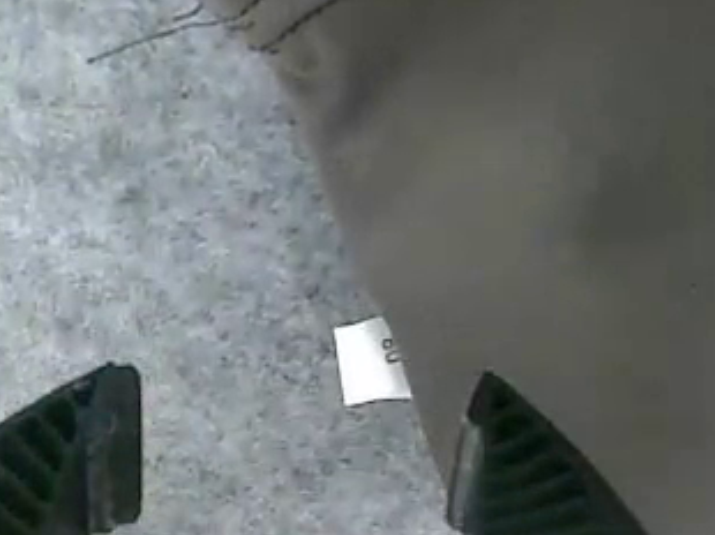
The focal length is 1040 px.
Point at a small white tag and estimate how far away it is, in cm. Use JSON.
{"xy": [370, 367], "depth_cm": 17.3}
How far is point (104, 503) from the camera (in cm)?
12.1
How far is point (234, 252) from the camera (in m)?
0.19
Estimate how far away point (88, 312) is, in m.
0.20
